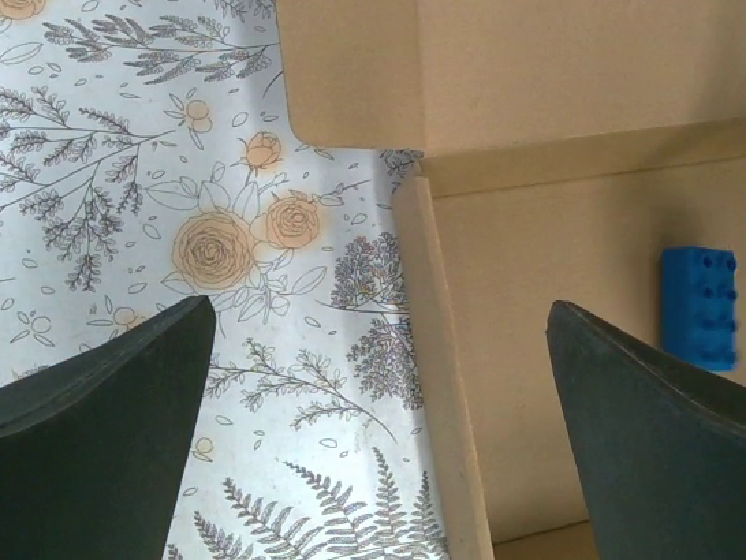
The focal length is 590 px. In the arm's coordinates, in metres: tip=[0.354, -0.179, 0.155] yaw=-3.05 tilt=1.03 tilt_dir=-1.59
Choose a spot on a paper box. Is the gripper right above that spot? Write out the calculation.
Paper box: pixel (637, 64)
Where the gripper would land: (334, 319)
Gap right in the image ≈ 0.126 m
Gap up in the image ≈ 0.110 m
Image right, in the arm's axes = (cos(yaw), sin(yaw)) = (cos(-3.05), sin(-3.05)) = (-0.996, -0.091)
Image up, in the arm's axes = (-sin(yaw), cos(yaw)) = (0.091, -0.996)
Move = gap right · image right + gap up · image up = 0.126 · (-0.996, -0.091) + 0.110 · (0.091, -0.996) = (-0.115, -0.121) m
New position = tip + move = (0.354, -0.179) + (-0.115, -0.121) = (0.239, -0.300) m
Distance to move = √((-0.115)² + (-0.121)²) = 0.167 m
Lined up (within 0.02 m)? 0.167 ≥ 0.02, so no
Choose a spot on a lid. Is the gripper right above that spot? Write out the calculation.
Lid: pixel (488, 21)
Where the gripper would land: (334, 319)
Gap right in the image ≈ 0.053 m
Gap up in the image ≈ 0.118 m
Image right, in the arm's axes = (cos(yaw), sin(yaw)) = (cos(-3.05), sin(-3.05)) = (-0.996, -0.091)
Image up, in the arm's axes = (-sin(yaw), cos(yaw)) = (0.091, -0.996)
Move = gap right · image right + gap up · image up = 0.053 · (-0.996, -0.091) + 0.118 · (0.091, -0.996) = (-0.042, -0.122) m
New position = tip + move = (0.354, -0.179) + (-0.042, -0.122) = (0.312, -0.301) m
Distance to move = √((-0.042)² + (-0.122)²) = 0.129 m
Lined up (within 0.02 m)? 0.129 ≥ 0.02, so no
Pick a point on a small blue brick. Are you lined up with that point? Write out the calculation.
Small blue brick: pixel (697, 269)
Where the gripper would land: (334, 319)
Gap right in the image ≈ 0.186 m
Gap up in the image ≈ 0.025 m
Image right, in the arm's axes = (cos(yaw), sin(yaw)) = (cos(-3.05), sin(-3.05)) = (-0.996, -0.091)
Image up, in the arm's axes = (-sin(yaw), cos(yaw)) = (0.091, -0.996)
Move = gap right · image right + gap up · image up = 0.186 · (-0.996, -0.091) + 0.025 · (0.091, -0.996) = (-0.183, -0.042) m
New position = tip + move = (0.354, -0.179) + (-0.183, -0.042) = (0.171, -0.221) m
Distance to move = √((-0.183)² + (-0.042)²) = 0.188 m
Lined up (within 0.02 m)? 0.188 ≥ 0.02, so no
